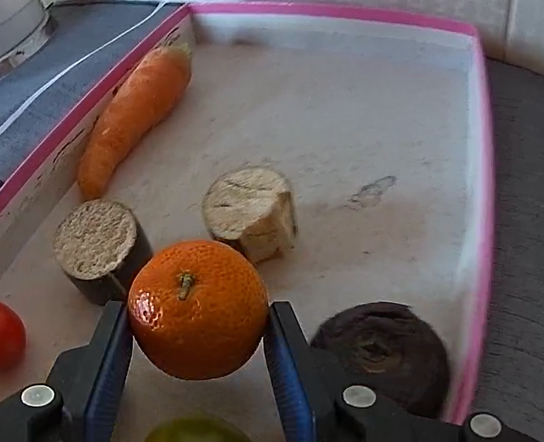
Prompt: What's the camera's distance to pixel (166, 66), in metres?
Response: About 0.213 m

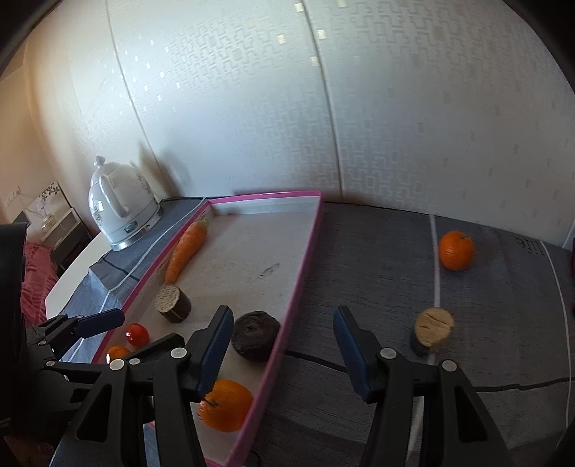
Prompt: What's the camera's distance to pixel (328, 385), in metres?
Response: About 0.134 m

